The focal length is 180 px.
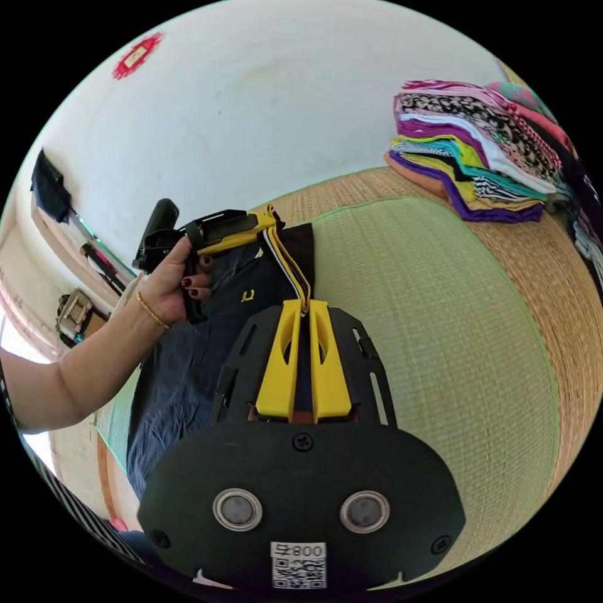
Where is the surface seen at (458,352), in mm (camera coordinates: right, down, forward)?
(177, 51, 150)

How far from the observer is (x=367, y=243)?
11.57 inches

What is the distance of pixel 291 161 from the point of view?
488 mm

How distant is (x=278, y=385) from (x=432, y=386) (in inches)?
6.94

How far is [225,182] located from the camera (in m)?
0.530

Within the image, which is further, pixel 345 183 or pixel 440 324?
pixel 345 183

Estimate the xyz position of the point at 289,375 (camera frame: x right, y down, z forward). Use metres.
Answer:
(-0.006, 0.029, 0.071)

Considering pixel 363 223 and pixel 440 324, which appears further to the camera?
pixel 363 223

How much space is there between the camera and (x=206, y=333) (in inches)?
12.83

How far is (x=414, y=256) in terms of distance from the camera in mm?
241

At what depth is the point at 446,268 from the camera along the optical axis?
0.208m

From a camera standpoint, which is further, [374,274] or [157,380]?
[157,380]

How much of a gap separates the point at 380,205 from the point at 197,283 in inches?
15.75

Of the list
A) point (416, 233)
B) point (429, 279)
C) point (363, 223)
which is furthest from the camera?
point (363, 223)

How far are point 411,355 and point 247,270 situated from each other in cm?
34.8

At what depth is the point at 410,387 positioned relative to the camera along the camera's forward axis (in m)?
0.156

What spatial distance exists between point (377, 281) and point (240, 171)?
620mm

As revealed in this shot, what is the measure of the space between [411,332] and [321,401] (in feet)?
0.577

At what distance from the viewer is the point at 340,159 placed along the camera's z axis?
481mm

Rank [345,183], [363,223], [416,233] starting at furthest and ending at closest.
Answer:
[345,183]
[363,223]
[416,233]

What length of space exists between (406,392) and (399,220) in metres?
0.313

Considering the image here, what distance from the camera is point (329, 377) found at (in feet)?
0.231

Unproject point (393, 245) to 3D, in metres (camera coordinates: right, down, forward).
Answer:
(0.156, -0.105, 0.269)
